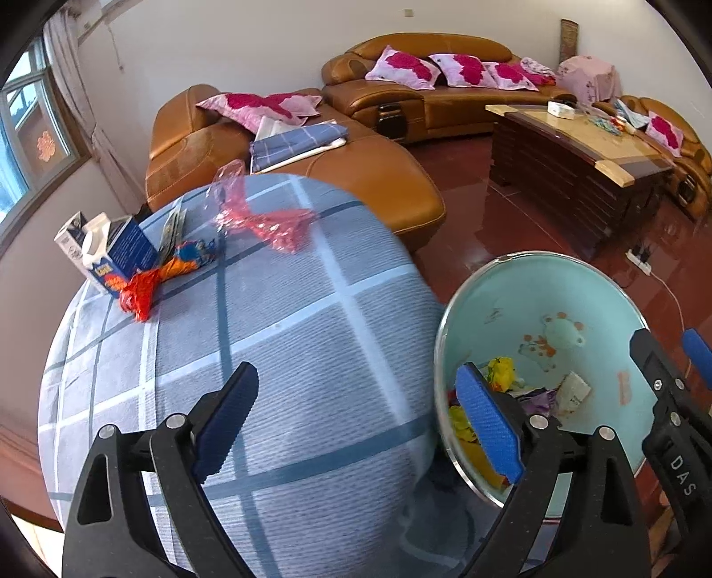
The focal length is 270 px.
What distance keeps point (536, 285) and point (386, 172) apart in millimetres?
653

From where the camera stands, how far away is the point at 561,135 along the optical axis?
0.76 meters

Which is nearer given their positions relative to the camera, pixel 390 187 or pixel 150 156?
pixel 390 187

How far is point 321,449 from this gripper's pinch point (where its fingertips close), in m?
0.06

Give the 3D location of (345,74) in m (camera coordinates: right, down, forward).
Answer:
(-0.086, -1.657, 1.601)

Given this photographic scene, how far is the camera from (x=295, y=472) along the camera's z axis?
127 mm

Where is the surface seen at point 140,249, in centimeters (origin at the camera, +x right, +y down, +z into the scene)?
(-28.5, -5.7, 27.7)

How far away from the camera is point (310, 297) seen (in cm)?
20.5

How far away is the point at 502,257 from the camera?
0.695ft

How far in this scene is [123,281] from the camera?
0.26 m

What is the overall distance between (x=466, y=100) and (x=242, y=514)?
2098 millimetres

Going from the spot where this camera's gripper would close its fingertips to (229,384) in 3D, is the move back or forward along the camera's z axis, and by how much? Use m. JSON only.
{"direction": "back", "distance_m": 0.041}

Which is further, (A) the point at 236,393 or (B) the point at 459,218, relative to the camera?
(B) the point at 459,218

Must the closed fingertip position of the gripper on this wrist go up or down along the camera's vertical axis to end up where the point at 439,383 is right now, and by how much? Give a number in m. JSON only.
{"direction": "down", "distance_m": 0.022}

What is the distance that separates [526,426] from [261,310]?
0.20 m

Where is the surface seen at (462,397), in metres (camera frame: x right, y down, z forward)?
(0.044, 0.044, 0.103)

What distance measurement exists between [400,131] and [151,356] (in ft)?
5.78

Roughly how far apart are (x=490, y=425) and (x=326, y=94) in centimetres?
228.3

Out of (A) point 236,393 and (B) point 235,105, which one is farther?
(B) point 235,105

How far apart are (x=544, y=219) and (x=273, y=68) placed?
7.459ft

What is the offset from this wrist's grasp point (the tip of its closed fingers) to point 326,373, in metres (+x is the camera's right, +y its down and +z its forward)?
(-0.018, 0.015, 0.034)

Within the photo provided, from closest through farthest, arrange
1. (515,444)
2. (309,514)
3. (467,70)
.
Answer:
(515,444), (309,514), (467,70)

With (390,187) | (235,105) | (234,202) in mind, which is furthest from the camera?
(235,105)

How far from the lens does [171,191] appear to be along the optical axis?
2.756 feet

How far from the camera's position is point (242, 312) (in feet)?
0.71

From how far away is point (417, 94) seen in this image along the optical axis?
54.00 inches

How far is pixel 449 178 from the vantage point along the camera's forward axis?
1.39m
